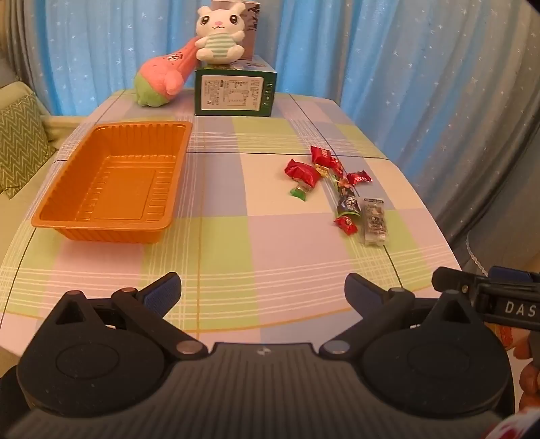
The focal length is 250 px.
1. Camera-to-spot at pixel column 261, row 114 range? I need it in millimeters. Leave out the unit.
644
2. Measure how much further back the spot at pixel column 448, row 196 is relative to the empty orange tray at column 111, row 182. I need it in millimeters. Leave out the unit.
616
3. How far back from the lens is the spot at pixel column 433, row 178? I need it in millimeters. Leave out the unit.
1059
